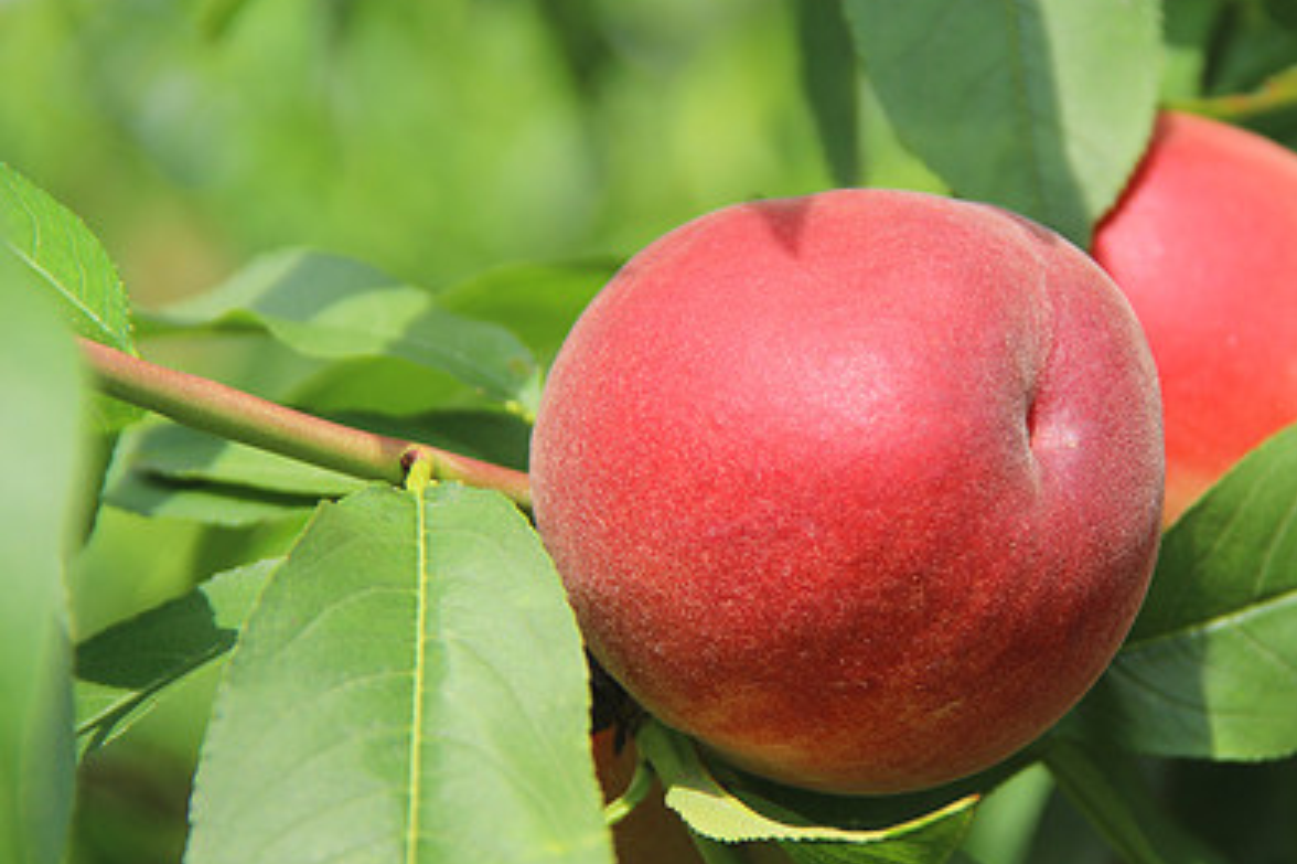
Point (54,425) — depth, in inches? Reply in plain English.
Its depth is about 9.2in.
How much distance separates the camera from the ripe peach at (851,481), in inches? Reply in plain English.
Around 12.2in.
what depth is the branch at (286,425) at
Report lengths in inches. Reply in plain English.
The camera is 12.6in from the branch at (286,425).
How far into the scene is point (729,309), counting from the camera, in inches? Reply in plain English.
It's about 12.5in away.
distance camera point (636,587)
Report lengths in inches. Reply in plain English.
I'd say 12.6in.
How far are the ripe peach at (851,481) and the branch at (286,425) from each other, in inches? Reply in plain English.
It comes to 2.5in.
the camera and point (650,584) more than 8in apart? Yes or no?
yes
